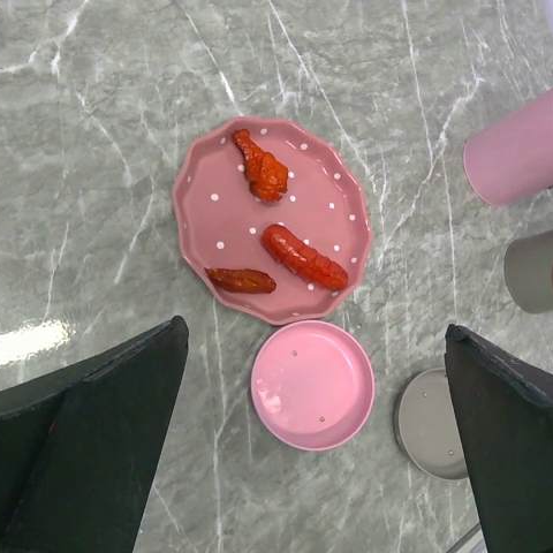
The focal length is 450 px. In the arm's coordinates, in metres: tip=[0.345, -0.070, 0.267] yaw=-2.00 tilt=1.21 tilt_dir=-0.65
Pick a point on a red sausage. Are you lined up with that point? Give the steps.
Red sausage: pixel (315, 267)
Where the gripper would land, going straight down: (169, 371)
Error right in the picture ≈ 0.112 m
Error up in the picture ≈ 0.095 m
Picture right, in the arm's axes = (cos(yaw), sin(yaw)) = (cos(-2.00), sin(-2.00)) = (-0.416, -0.909)
Picture up, in the arm's axes = (-sin(yaw), cos(yaw)) = (0.909, -0.416)
Move = error right × picture right + error up × picture up = 0.112 × (-0.416, -0.909) + 0.095 × (0.909, -0.416) = (0.040, -0.141) m
New position = tip + move = (0.345, -0.070) + (0.040, -0.141) = (0.385, -0.211) m
Length of the move = √(0.040² + (-0.141)²) = 0.147 m
Lined up (within 0.02 m)? 0.147 ≥ 0.02, so no
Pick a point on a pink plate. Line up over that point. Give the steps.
Pink plate: pixel (312, 371)
Where the gripper would land, going straight down: (169, 371)
Error right in the picture ≈ 0.126 m
Error up in the picture ≈ 0.005 m
Picture right, in the arm's axes = (cos(yaw), sin(yaw)) = (cos(-2.00), sin(-2.00)) = (-0.416, -0.909)
Picture up, in the arm's axes = (-sin(yaw), cos(yaw)) = (0.909, -0.416)
Move = error right × picture right + error up × picture up = 0.126 × (-0.416, -0.909) + 0.005 × (0.909, -0.416) = (-0.048, -0.117) m
New position = tip + move = (0.345, -0.070) + (-0.048, -0.117) = (0.297, -0.187) m
Length of the move = √((-0.048)² + (-0.117)²) = 0.126 m
Lined up already (within 0.02 m)? 0.126 ≥ 0.02, so no
